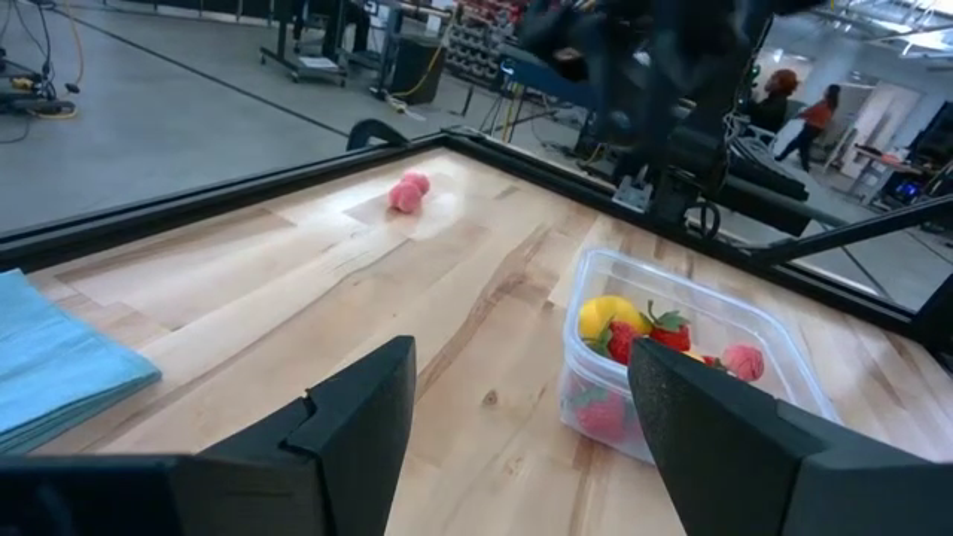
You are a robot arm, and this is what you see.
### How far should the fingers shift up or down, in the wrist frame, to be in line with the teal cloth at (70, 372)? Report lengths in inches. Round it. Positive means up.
-3

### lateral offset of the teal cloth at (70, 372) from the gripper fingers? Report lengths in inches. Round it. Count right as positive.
-9

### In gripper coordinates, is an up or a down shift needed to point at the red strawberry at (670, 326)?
down

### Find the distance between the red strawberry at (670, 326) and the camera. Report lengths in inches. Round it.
14

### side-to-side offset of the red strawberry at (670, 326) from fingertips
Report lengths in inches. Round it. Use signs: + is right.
+5

